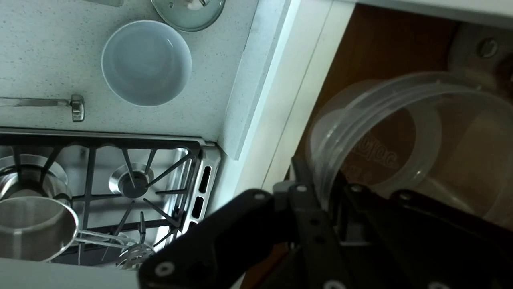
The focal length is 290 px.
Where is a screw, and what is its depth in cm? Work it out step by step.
Position in the image: (487, 48)
Endpoints: (485, 38), (488, 57)
Span in the image = √((488 − 485)² + (57 − 38)²) = 19 px
Real span ≈ 1.4 cm
Distance = focal length × real span ÷ span in the image = 290 × 1.4 ÷ 19 = 21.4 cm
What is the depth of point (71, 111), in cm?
62.1
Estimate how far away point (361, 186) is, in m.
0.130
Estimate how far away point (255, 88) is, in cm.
75.0
